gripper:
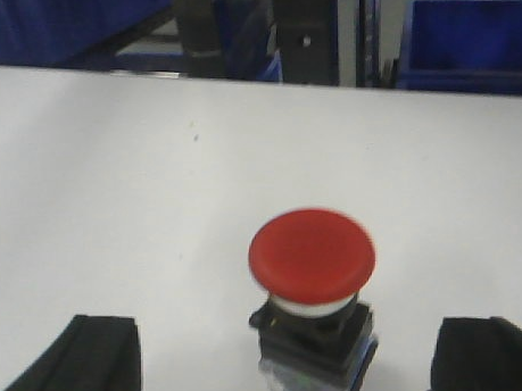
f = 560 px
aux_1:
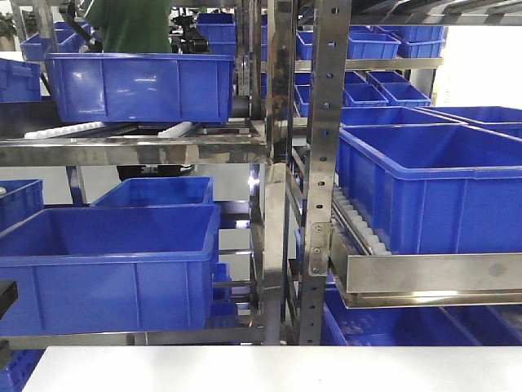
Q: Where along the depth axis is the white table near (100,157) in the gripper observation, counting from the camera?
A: About 0.33 m.
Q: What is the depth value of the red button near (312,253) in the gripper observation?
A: About 0.15 m.
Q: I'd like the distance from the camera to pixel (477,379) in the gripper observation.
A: About 0.09 m.
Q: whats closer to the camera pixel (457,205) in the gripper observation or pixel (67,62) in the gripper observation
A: Pixel (457,205) in the gripper observation.
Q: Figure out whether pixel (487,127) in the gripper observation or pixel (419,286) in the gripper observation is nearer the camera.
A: Pixel (419,286) in the gripper observation.
